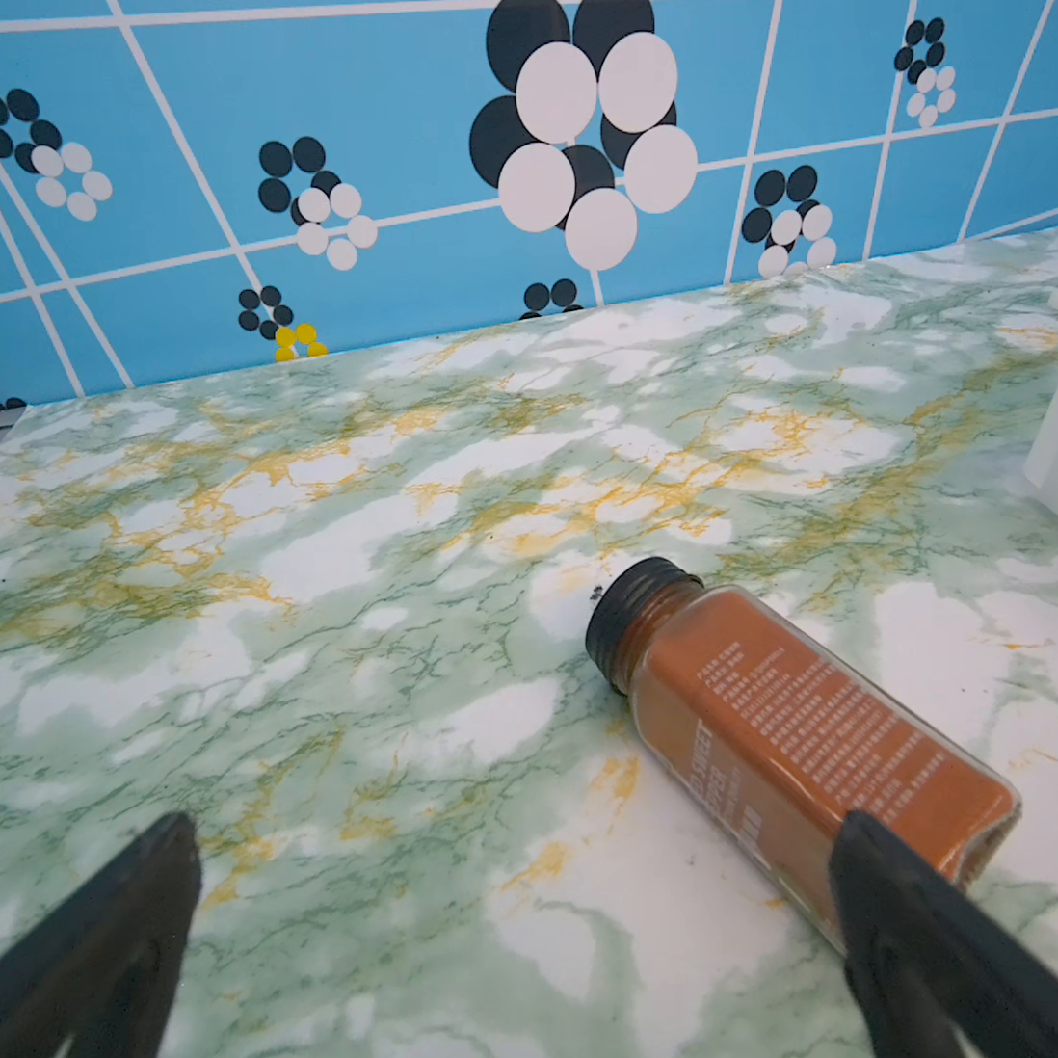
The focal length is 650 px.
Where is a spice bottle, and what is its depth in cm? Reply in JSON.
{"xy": [768, 725], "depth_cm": 16.2}
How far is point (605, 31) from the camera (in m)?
0.419
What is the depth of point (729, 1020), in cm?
15.3
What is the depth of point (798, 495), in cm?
29.2
